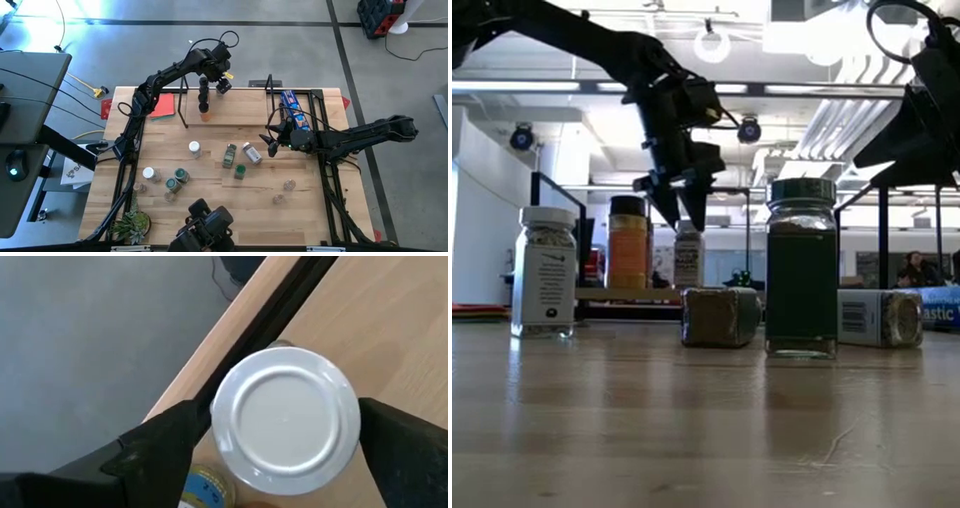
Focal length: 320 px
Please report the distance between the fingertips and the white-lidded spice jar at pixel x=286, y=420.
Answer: 1.9cm
